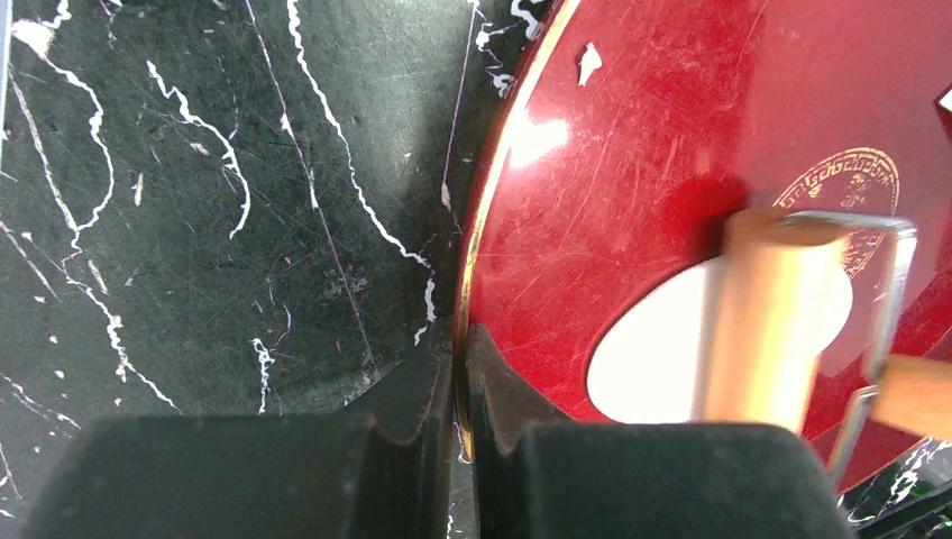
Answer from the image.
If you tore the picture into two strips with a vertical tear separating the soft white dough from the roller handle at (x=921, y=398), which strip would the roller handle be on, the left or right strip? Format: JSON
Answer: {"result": "right"}
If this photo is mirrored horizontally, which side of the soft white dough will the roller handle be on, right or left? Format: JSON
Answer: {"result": "left"}
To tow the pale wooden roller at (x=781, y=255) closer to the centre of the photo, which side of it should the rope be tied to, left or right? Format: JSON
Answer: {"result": "left"}
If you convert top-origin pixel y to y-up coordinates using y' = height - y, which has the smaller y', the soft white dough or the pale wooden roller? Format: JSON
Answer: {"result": "the soft white dough"}
